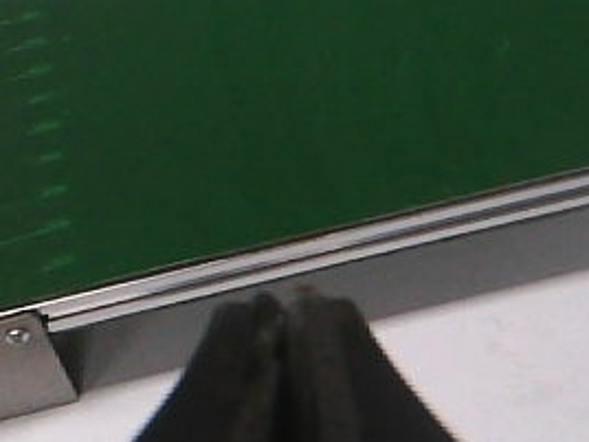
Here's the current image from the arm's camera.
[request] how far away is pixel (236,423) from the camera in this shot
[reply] 9.2 cm.
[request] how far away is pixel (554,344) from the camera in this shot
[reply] 41.7 cm.
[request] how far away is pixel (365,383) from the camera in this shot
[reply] 10.0 cm.
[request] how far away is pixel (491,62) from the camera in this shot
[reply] 40.1 cm.
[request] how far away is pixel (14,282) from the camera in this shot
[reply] 36.3 cm.
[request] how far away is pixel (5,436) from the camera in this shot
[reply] 41.0 cm.
